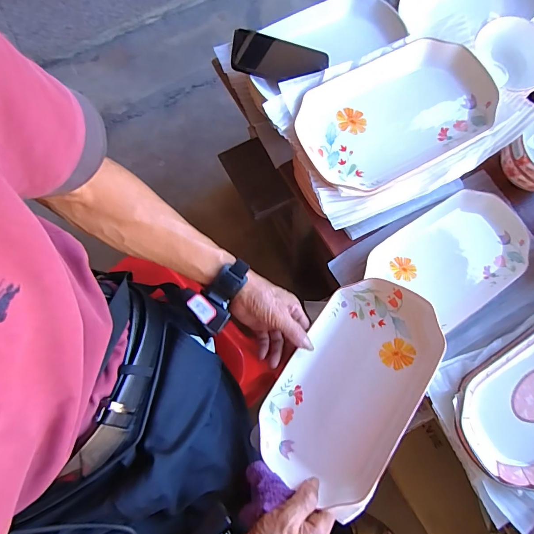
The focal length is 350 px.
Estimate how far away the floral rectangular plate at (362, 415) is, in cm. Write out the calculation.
Endpoints: (415, 292), (291, 490)
True size ≈ 31.7 cm
Size in pixels = √((415 - 291)² + (490 - 292)²) = 234 px
Depth = focal length · true size / size in pixels = 350 · 31.7 / 234 = 47.4 cm
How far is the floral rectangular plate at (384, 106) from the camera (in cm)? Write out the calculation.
Endpoints: (308, 158), (485, 69)
True size ≈ 28.6 cm
Size in pixels = √((485 - 308)² + (158 - 69)²) = 198 px
Depth = focal length · true size / size in pixels = 350 · 28.6 / 198 = 50.6 cm
